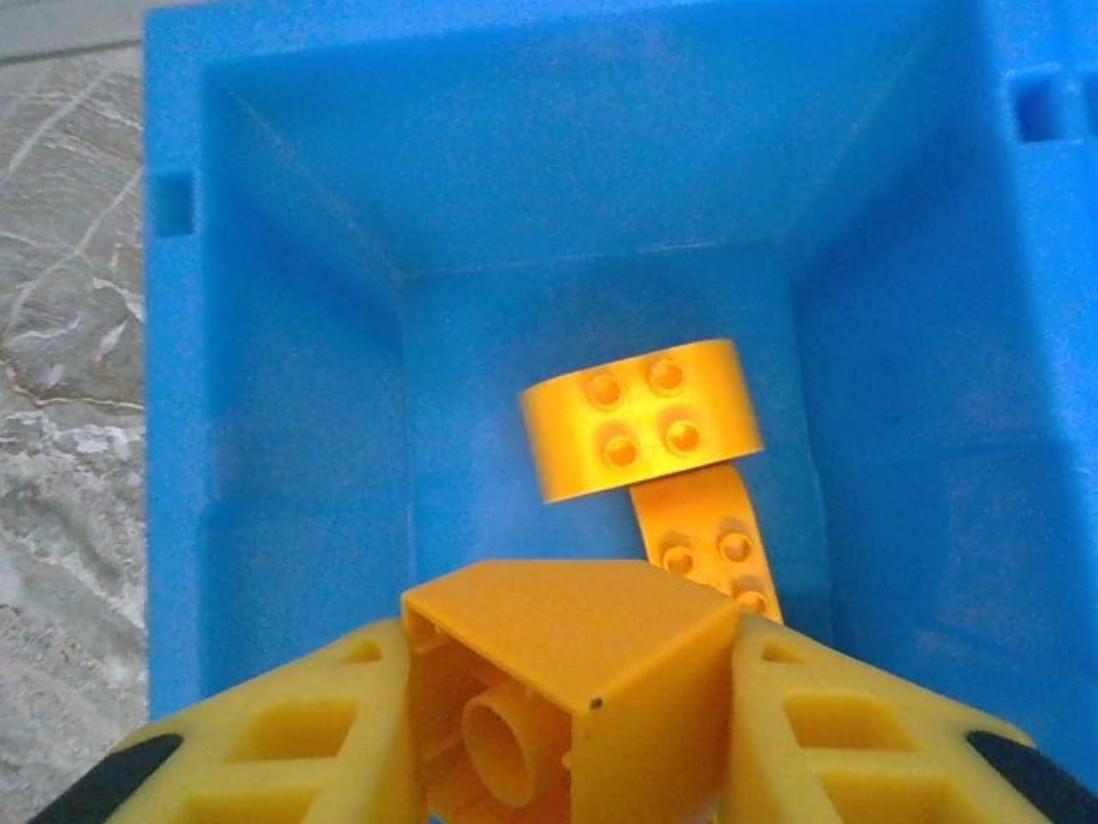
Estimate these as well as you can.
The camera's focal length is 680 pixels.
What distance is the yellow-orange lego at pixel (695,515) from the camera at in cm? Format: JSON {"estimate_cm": 19.0}
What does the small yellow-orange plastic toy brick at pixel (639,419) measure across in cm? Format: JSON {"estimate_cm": 3.1}
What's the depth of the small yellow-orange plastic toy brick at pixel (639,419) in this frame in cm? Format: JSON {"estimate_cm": 17.4}
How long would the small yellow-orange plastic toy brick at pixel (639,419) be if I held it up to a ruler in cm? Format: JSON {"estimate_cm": 6.0}
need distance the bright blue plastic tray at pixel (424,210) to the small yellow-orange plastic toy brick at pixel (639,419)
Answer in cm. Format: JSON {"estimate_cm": 8.0}
